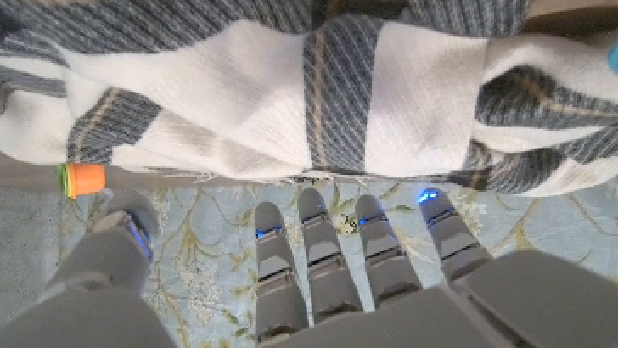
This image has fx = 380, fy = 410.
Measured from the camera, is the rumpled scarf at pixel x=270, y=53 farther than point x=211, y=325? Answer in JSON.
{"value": false}
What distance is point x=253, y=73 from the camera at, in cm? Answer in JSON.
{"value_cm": 19.5}
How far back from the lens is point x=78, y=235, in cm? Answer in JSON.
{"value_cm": 100.5}
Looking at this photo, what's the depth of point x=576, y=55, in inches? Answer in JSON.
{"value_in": 7.2}
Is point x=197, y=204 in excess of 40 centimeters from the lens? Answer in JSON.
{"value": true}
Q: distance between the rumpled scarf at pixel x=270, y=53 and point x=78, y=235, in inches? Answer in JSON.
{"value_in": 41.0}
